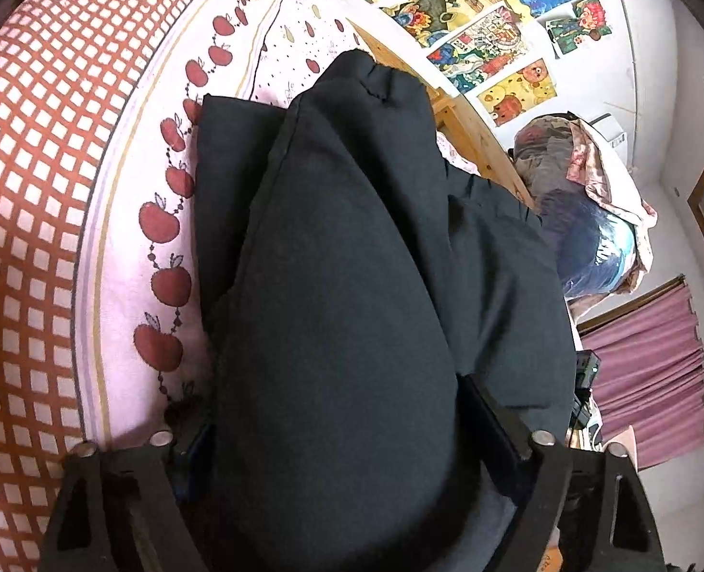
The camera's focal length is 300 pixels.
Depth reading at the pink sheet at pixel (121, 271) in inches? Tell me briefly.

2.9 inches from the camera.

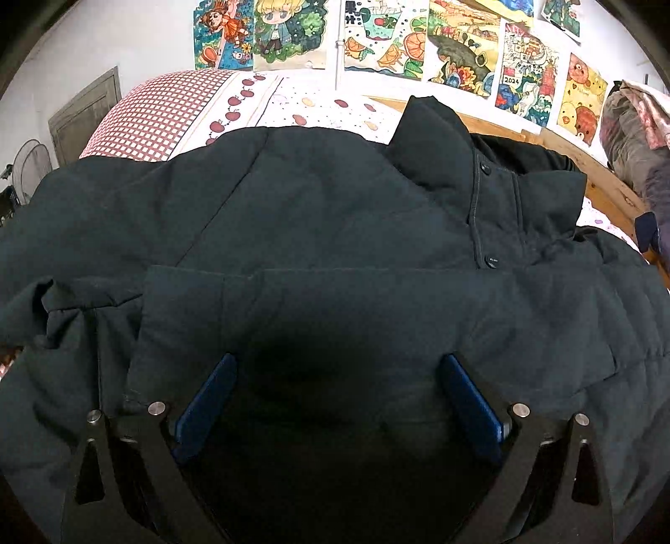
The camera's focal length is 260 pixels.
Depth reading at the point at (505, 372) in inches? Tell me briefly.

4.8 inches from the camera.

